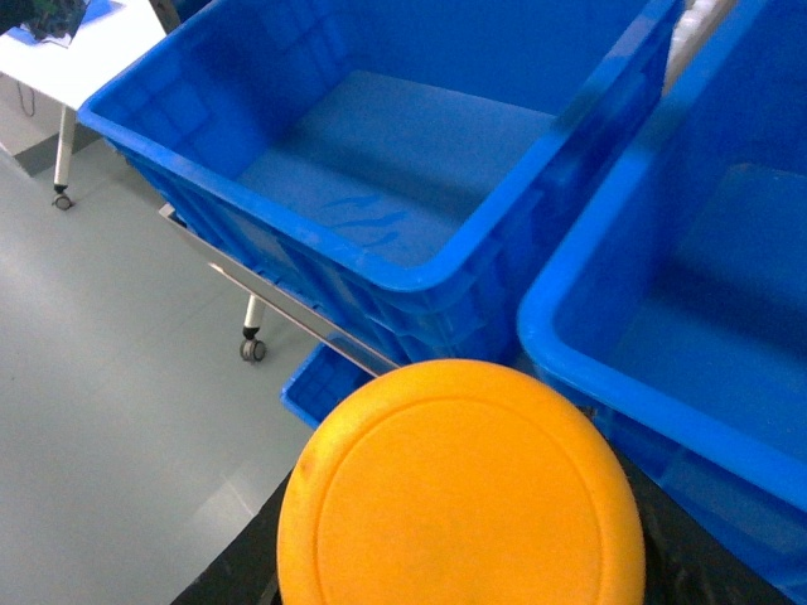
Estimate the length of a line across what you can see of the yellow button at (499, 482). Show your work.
Physical size: about 4.3 cm
Edge pixels: (289, 482), (627, 482)
Apparent size = 627 - 289 = 338 px
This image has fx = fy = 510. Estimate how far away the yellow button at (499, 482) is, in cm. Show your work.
Depth = focal length * physical size / apparent size = 510 * 4.3 / 338 = 6.5 cm
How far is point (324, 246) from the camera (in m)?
0.28
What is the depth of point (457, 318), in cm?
28.8
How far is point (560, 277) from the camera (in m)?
0.23
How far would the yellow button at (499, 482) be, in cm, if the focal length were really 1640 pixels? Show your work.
Depth = focal length * physical size / apparent size = 1640 * 4.3 / 338 = 20.9 cm
